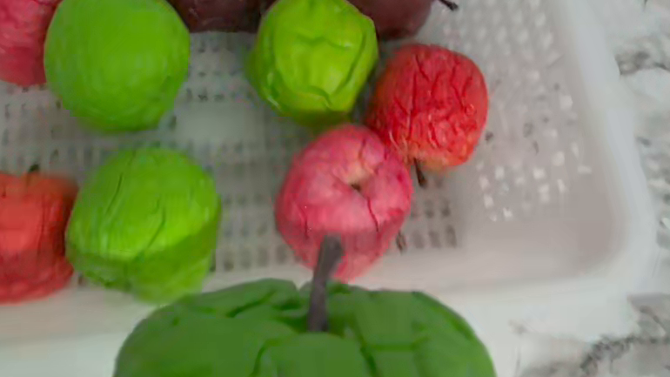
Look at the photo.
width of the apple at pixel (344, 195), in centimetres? roughly 6.2 cm
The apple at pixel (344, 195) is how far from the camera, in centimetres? roughly 25.8 cm
